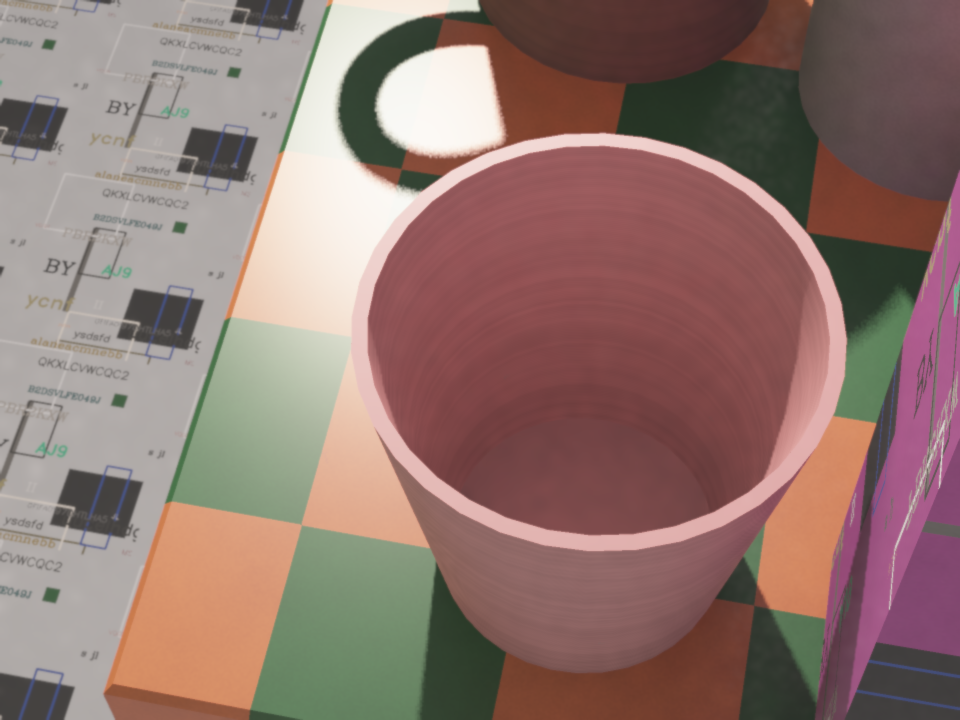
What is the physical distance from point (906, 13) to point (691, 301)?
0.290 ft

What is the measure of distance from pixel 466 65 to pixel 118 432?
0.99 metres

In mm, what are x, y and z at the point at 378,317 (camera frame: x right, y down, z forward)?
(-19, -8, 363)

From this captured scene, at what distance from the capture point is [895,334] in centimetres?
45.6

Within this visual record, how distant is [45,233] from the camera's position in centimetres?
153.9

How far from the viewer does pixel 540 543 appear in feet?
1.08

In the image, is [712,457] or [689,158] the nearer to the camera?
[689,158]

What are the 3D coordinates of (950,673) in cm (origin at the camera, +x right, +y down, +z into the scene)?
(7.9, 5.3, 32.2)

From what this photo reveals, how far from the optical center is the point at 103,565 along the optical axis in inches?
54.45

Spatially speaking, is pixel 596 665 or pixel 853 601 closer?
pixel 853 601

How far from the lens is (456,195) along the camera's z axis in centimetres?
37.4

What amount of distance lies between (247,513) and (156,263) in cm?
111.4

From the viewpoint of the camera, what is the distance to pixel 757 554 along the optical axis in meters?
0.43

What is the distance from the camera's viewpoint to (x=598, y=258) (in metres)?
0.40

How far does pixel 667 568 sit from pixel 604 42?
7.20 inches

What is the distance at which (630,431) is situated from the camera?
43.8 centimetres

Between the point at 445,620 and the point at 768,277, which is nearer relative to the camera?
the point at 768,277

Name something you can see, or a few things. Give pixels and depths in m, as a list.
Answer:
- cup (595, 385): 0.431 m
